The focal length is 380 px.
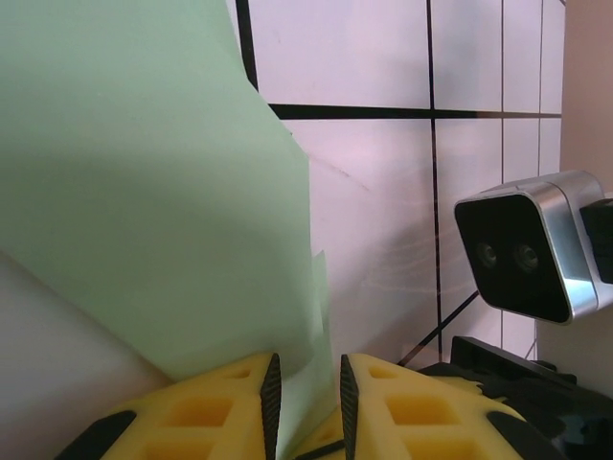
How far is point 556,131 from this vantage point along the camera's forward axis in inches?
14.21

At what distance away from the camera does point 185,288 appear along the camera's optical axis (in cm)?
8.2

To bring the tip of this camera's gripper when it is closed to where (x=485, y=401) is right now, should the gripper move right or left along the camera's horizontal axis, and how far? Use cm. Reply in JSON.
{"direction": "right", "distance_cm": 3.1}

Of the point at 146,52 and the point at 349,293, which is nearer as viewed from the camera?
the point at 146,52

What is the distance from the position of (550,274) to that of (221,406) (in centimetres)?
9.9

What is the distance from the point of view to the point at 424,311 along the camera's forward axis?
0.17 meters

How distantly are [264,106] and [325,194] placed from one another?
0.106 ft

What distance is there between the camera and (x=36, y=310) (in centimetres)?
6.2

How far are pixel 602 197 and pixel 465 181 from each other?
94mm

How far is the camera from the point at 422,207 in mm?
163

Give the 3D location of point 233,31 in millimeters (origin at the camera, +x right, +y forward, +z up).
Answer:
(-17, 87, 46)

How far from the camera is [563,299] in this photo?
10.9 cm

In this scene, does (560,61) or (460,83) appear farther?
(560,61)

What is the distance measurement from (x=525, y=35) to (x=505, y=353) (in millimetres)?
230

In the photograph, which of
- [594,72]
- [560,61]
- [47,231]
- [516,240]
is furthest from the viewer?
[594,72]

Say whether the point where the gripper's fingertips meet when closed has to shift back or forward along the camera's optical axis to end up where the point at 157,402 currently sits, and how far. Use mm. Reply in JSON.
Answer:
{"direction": "back", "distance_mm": 26}

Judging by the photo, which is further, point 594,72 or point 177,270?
point 594,72

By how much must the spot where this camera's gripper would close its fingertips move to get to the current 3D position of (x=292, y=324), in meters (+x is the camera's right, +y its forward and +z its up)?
(-0.005, 0.013, 0.008)

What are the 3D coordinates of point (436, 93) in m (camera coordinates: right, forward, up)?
(0.058, 0.166, 0.061)

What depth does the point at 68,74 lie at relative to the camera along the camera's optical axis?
0.06 meters

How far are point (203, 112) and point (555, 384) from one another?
0.433 feet

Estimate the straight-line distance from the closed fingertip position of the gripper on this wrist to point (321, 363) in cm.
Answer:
2.5

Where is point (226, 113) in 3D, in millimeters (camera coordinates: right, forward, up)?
(-18, 87, 27)

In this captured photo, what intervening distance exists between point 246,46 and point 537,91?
29.3 cm

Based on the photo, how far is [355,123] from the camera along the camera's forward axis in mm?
124

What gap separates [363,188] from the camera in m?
0.13

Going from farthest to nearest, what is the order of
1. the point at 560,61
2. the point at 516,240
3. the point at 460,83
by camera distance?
1. the point at 560,61
2. the point at 460,83
3. the point at 516,240
